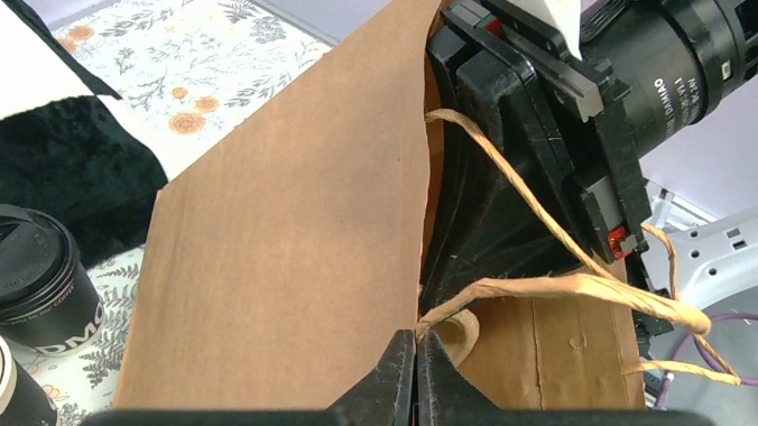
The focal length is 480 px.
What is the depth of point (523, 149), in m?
0.156
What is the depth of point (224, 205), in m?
0.293
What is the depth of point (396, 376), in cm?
10.3
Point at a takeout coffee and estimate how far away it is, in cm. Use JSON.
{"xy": [19, 283], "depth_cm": 32.2}
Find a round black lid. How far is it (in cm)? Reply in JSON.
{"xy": [6, 241], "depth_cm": 33.3}
